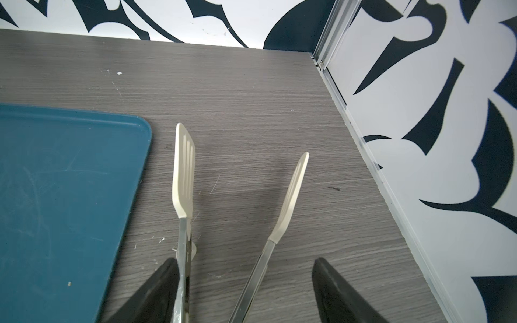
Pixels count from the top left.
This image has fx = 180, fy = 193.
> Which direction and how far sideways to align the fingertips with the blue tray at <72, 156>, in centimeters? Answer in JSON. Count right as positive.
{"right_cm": -21}
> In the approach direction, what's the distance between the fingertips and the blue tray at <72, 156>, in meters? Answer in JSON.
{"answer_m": 0.14}
